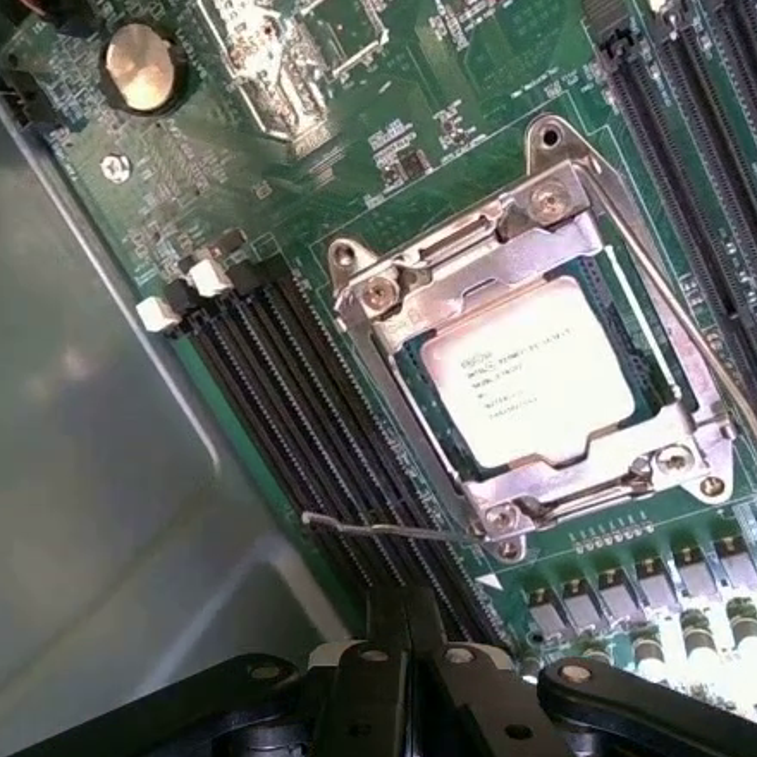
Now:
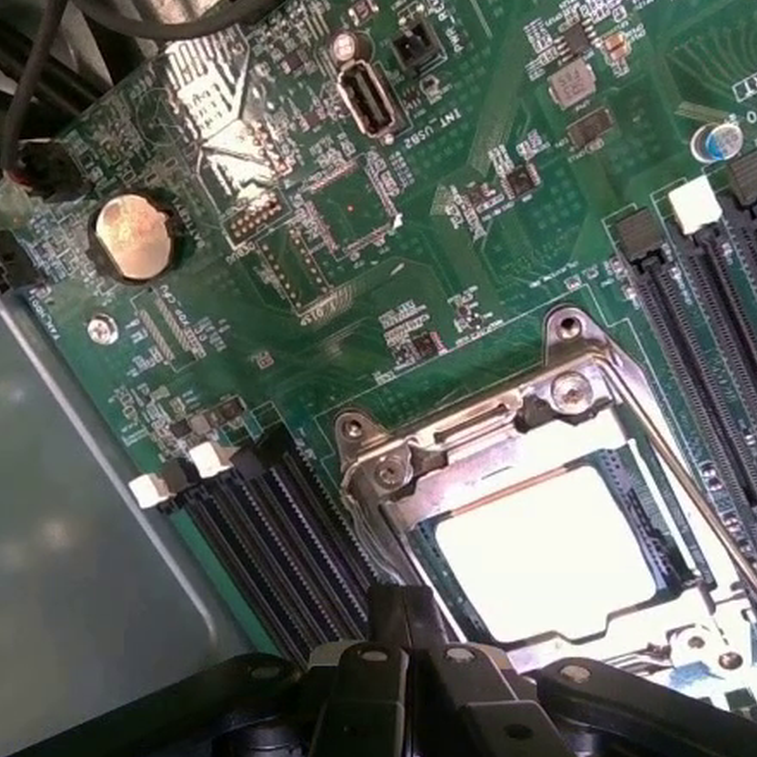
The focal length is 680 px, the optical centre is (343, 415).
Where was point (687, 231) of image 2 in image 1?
[655, 7]
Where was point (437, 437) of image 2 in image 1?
[423, 254]
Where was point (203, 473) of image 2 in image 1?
[203, 293]
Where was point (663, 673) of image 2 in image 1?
[643, 498]
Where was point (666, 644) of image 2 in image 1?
[647, 469]
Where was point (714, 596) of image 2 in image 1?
[696, 416]
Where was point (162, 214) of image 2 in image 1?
[165, 41]
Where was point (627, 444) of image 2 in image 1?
[605, 253]
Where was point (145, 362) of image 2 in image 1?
[154, 199]
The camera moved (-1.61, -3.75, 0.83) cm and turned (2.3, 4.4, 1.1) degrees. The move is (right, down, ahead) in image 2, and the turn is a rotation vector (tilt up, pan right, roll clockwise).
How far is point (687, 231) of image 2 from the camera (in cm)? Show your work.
Match in image 1: (655, 7)
Lens distortion: small
Corrected for the turn = (655, 7) rotated by (-2.3, -4.4, -1.1) degrees = (581, 50)
Parallax in y = 50 - 231 = -181 px
Pixels from centre = 50 - 415 = -365 px
Depth = (focal length * move down - pixels from centre * move ahead) / parallax = (680 * (-3.75) - (-365) * 0.83) / (-181) = (-2550 - (-302.95)) / (-181) = -2247.05 / (-181) = 12.4 cm
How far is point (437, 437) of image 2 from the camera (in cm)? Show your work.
Match in image 1: (423, 254)
Lens distortion: small
Corrected for the turn = (423, 254) rotated by (-2.3, -4.4, -1.1) degrees = (367, 282)
Parallax in y = 282 - 437 = -155 px
Pixels from centre = 282 - 415 = -133 px
Depth = (focal length * move down - pixels from centre * move ahead) / parallax = (680 * (-3.75) - (-133) * 0.83) / (-155) = (-2550 - (-110.39)) / (-155) = -2439.61 / (-155) = 15.7 cm
